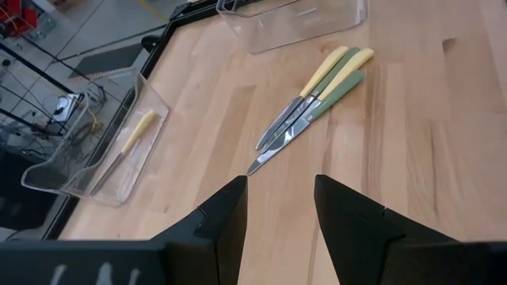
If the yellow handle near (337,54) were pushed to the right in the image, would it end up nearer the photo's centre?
No.
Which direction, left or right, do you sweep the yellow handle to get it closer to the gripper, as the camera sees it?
Left.
